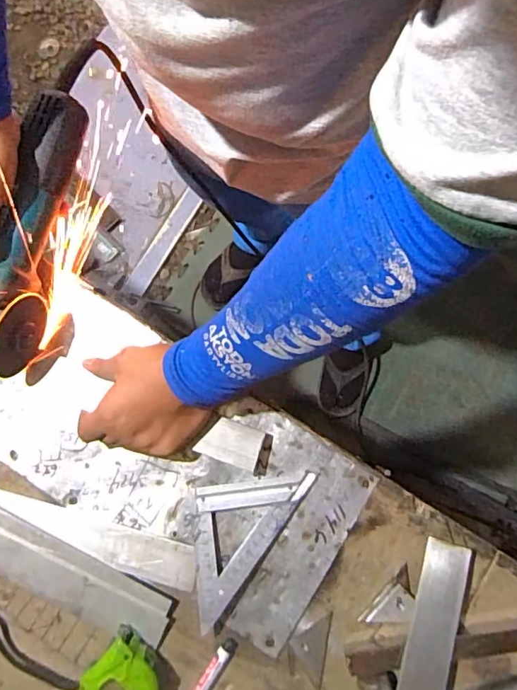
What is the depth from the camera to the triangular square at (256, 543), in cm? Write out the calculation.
Edges: (309, 470), (203, 635)
Real size parallel to the image plane ≈ 18.6 cm
Size in pixels = √((309 - 203)² + (635 - 470)²) = 196 px
Focal length ≈ 500 px
Distance = focal length · real size / size in pixels = 500 · 18.6 / 196 = 47.4 cm
